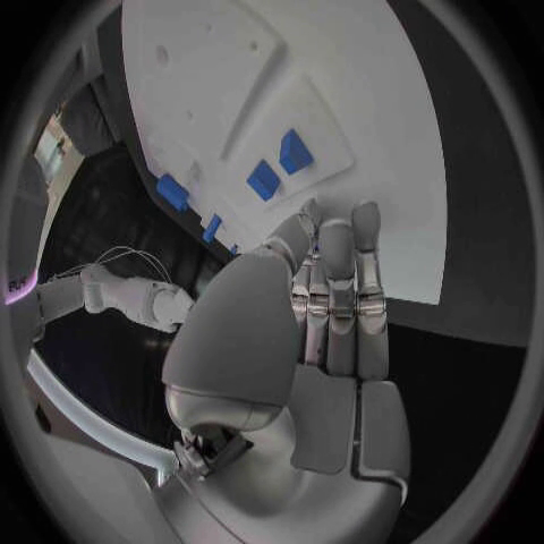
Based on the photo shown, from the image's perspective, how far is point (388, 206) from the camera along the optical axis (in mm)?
87

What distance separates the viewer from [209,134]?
10.7cm

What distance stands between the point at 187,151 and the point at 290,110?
144 mm

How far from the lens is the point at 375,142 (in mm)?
62

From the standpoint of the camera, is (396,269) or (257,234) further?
(257,234)

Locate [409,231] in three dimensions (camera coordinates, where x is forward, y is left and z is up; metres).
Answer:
(0.088, -0.105, 0.025)

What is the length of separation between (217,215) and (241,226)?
0.145 ft

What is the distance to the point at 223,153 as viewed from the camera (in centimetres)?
12.2

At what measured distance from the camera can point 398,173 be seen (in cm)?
6.6

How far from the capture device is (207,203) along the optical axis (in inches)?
9.55

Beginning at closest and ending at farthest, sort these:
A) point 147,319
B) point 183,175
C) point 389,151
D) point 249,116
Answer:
point 389,151, point 249,116, point 183,175, point 147,319

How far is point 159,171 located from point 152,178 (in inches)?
5.06

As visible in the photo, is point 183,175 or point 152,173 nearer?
point 183,175

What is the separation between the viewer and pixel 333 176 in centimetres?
9.6

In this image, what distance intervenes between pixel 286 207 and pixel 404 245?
11.6 cm

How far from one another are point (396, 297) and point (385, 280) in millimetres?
35

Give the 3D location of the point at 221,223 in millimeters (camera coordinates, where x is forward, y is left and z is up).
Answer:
(246, 90, 65)

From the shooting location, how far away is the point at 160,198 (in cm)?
42.4

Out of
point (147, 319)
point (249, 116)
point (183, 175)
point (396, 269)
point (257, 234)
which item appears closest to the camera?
point (249, 116)

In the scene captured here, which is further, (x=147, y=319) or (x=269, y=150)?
(x=147, y=319)

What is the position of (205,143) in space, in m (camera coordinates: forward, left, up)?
(0.121, 0.067, 0.101)

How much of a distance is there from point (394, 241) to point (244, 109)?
0.142m

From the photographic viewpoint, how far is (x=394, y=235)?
0.327ft
